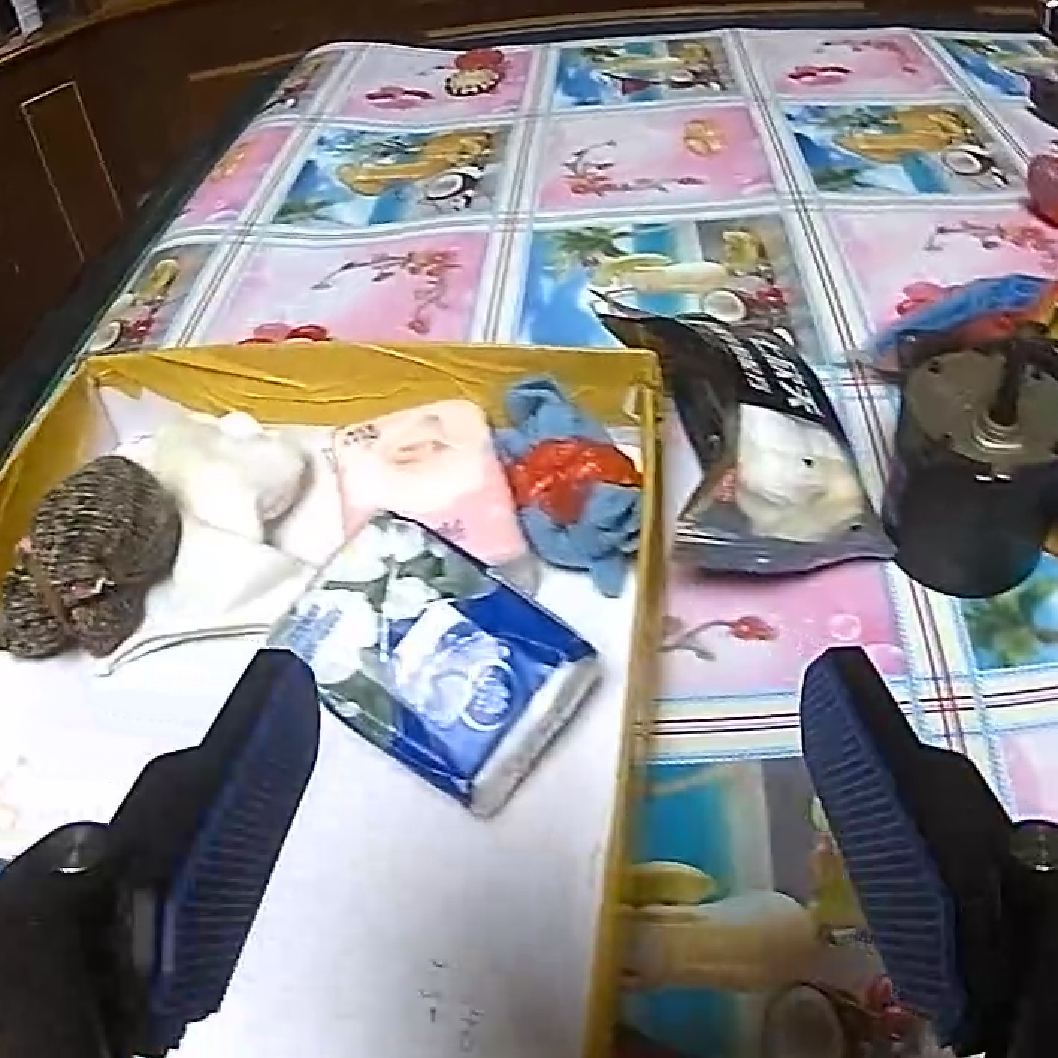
What is the depth value of the black bag (centimetres)? Answer in a sentence. -> It's 25.9 cm away.
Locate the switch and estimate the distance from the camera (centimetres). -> I can't find the switch in this picture.
At which pixel can you see a brown knitted ball, and how far away, in centimetres? -> x=90, y=552, 25.1 cm
Find the blue cloth and give the pixel. -> x=591, y=514
